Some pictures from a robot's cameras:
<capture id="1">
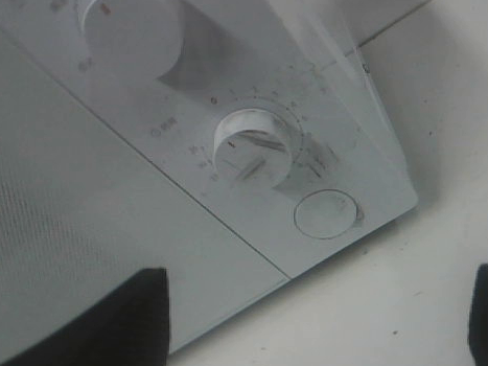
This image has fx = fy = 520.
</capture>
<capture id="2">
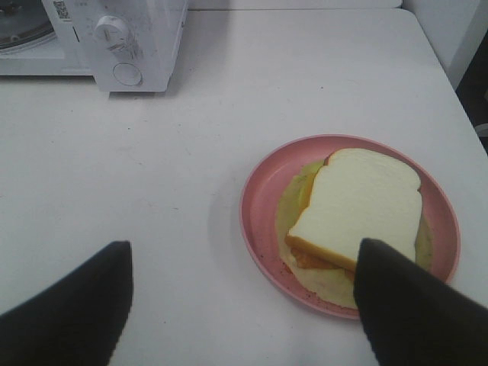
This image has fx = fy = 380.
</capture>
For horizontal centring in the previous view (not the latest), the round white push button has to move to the left.
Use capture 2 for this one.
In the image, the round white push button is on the left.
